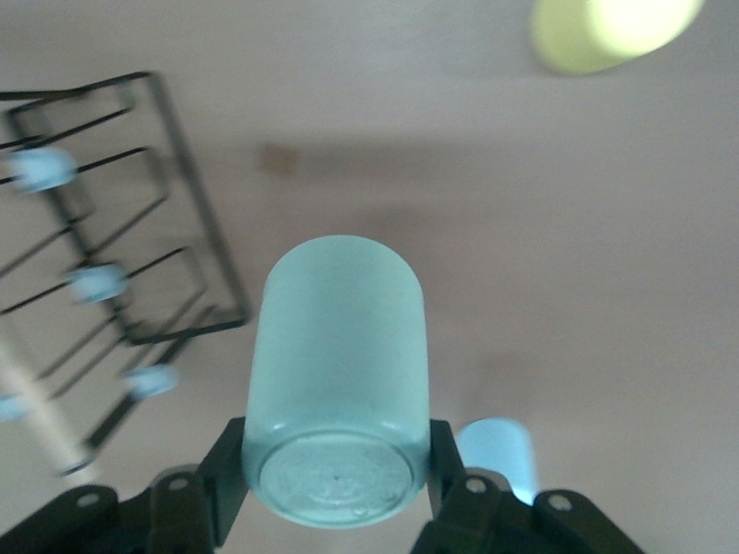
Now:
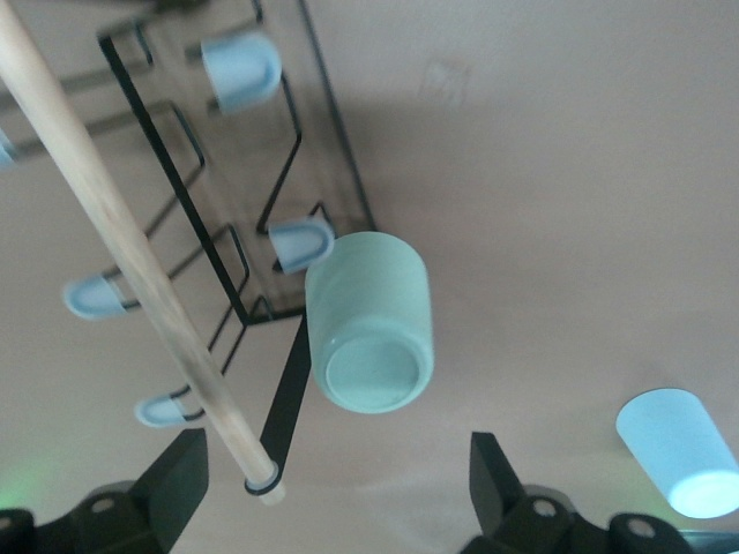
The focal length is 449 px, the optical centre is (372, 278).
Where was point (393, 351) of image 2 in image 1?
moved
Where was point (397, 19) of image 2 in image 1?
[236, 113]
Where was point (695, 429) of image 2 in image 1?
[506, 453]
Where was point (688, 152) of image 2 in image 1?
[476, 222]
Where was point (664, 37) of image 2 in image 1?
[440, 135]
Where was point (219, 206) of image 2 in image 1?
[106, 248]
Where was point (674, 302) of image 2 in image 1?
[488, 343]
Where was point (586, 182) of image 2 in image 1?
[398, 242]
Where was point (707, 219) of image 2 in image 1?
[501, 276]
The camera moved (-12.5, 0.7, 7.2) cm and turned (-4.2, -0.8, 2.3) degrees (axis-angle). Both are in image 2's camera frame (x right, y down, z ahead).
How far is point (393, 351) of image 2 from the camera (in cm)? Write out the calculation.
In image 1: it moved, so can't triangulate
Estimated depth ≈ 21.1 cm
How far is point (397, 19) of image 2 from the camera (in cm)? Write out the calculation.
In image 1: (236, 113)
Lens distortion: small
With the camera's turn undone = (236, 113) rotated by (4.2, 0.8, -2.3) degrees = (232, 81)
Disparity in x = 232 - 397 = -165 px
Pixels from centre = 232 - 372 = -140 px
Depth = (focal length * move right - pixels from centre * move ahead) / disparity = (449 * (-12.5) - (-140) * 7.2) / (-165) = (-5612.5 - (-1008)) / (-165) = -4604.5 / (-165) = 27.9 cm
